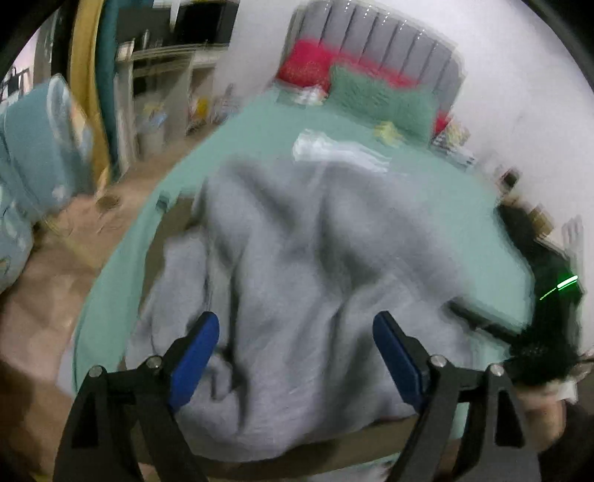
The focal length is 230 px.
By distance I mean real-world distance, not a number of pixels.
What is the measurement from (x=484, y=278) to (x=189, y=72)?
69.38 inches

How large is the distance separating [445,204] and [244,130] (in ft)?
2.146

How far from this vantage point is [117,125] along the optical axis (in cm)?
80.6

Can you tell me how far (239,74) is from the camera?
4.525 ft

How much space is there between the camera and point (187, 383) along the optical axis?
6.9 cm

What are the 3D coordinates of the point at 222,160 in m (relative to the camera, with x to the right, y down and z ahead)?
(-0.147, -0.190, 0.429)

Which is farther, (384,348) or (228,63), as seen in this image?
(228,63)

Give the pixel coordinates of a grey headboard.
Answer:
(390, 48)

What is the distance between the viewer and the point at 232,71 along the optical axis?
53.18 inches

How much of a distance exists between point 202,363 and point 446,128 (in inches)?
69.18

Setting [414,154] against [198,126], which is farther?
[198,126]

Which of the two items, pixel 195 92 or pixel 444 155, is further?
pixel 195 92

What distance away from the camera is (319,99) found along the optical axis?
1.085 meters

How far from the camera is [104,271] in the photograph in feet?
0.665

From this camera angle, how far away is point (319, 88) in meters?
1.076

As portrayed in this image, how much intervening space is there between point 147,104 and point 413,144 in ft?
5.216

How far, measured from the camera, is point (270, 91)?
1030mm

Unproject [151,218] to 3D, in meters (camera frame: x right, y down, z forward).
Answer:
(-0.196, -0.048, 0.269)
